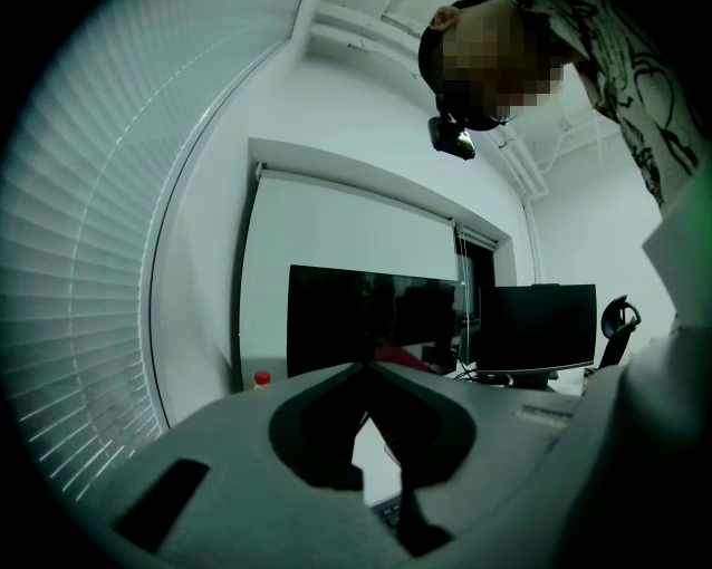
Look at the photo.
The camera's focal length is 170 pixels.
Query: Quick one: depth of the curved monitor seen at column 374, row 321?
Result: 17.4 inches, roughly.
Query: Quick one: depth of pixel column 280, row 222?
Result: 26.2 inches, roughly.
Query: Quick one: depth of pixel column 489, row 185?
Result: 47.9 inches, roughly.
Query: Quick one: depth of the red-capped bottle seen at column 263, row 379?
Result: 11.4 inches, roughly.
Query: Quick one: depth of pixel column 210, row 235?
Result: 16.1 inches, roughly.
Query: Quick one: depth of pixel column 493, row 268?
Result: 58.2 inches, roughly.
